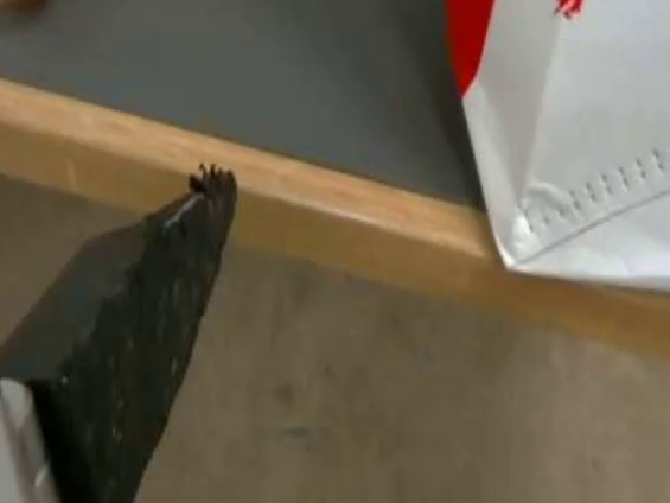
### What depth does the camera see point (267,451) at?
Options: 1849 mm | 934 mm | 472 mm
934 mm

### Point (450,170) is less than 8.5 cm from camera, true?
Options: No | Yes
No

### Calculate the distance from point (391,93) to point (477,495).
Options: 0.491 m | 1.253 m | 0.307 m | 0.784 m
0.784 m

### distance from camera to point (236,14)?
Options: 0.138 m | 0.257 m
0.257 m

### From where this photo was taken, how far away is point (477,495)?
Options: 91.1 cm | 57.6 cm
91.1 cm

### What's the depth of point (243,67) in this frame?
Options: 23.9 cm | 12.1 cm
23.9 cm

